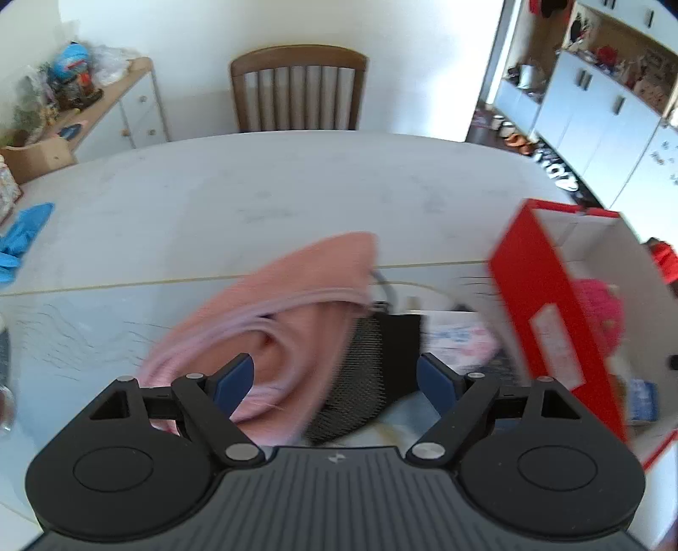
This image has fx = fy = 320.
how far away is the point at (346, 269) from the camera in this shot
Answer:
24.3 cm.
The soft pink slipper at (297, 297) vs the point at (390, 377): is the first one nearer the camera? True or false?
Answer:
True.
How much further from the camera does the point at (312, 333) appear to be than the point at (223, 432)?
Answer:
16.8 cm.
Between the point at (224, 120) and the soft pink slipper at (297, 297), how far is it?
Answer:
109.9 cm.
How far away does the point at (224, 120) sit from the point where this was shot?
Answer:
104.2 cm.
